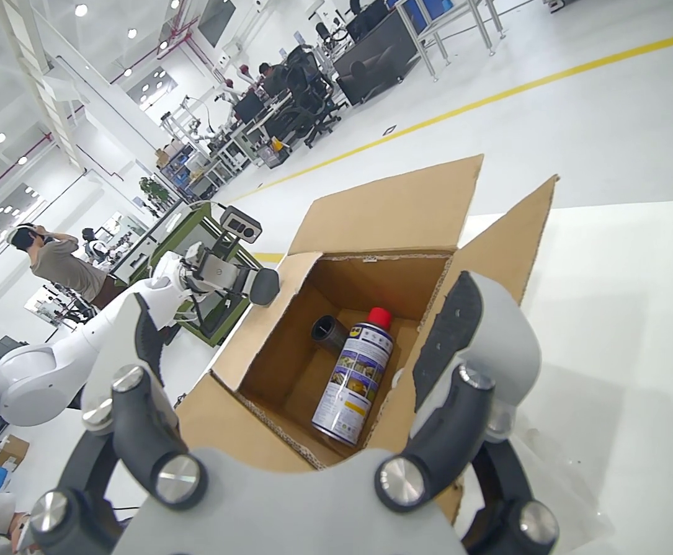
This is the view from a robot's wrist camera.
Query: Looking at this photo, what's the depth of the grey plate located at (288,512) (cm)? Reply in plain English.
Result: The distance between the lens and the grey plate located at (288,512) is 5 centimetres.
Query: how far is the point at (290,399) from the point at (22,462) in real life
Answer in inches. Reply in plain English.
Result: Measured point to point, the point at (22,462) and the point at (290,399) are 169 inches apart.
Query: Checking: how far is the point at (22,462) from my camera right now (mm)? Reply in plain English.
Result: Measured from the camera, the point at (22,462) is 2609 millimetres away.
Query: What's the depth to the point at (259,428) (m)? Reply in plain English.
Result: The z-distance from the camera to the point at (259,428) is 0.31 metres.
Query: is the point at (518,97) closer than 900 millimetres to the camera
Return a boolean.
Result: false
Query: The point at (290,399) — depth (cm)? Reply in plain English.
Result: The camera is separated from the point at (290,399) by 53 centimetres.
